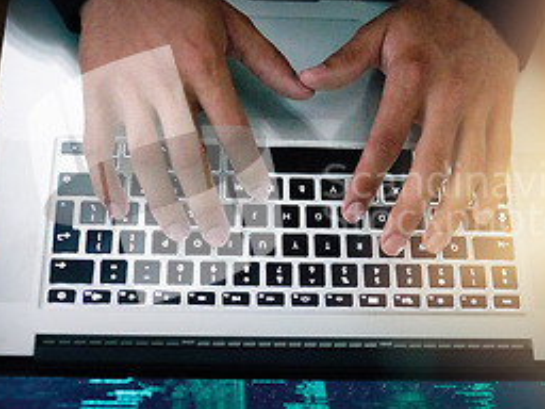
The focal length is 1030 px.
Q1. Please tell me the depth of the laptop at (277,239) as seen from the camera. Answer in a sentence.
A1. The laptop at (277,239) sits about 60.1 cm away.

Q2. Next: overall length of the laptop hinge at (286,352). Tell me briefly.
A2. 28.4 cm end to end.

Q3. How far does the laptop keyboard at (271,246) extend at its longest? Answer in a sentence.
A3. I make the laptop keyboard at (271,246) about 27.1 cm.

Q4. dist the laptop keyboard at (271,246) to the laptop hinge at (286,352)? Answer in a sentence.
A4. That's roughly 6.2 cm.

